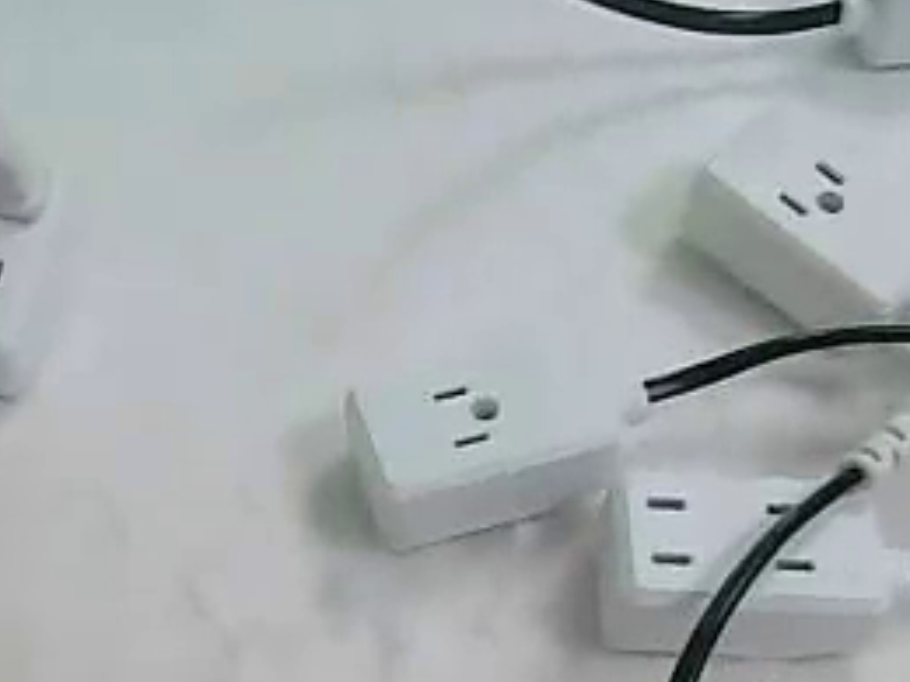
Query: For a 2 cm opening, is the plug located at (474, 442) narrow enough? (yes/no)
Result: No.
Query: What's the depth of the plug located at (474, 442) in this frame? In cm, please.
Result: 30.6
